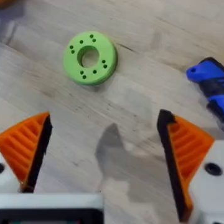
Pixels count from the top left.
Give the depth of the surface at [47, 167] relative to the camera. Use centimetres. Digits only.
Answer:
38
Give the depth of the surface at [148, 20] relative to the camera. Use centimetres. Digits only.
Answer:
38
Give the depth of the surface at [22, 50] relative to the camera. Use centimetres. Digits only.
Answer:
42
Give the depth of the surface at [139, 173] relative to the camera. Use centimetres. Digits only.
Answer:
36
